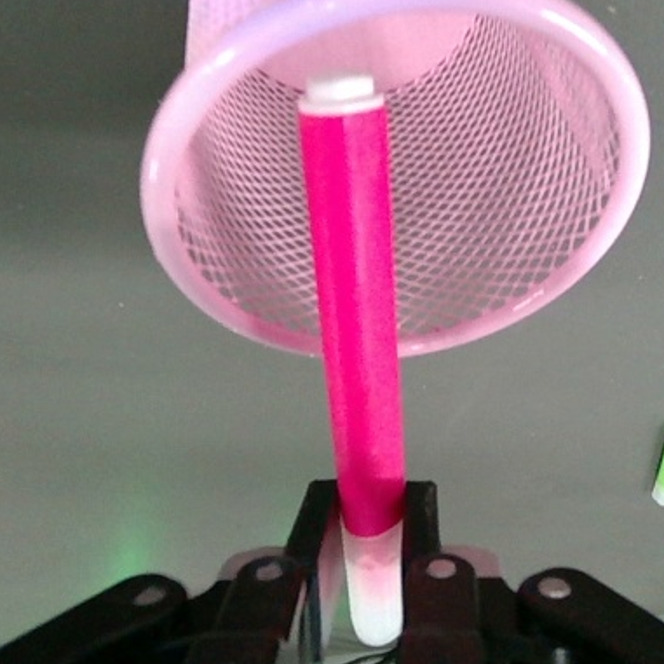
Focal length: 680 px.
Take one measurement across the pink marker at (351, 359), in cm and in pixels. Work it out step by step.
Real span ≈ 1.3 cm
Edge pixels: (326, 362), (395, 356)
Span in the image = √((395 - 326)² + (362 - 356)²) = 69 px
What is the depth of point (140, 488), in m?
0.39
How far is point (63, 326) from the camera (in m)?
0.27
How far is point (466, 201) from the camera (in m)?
0.17
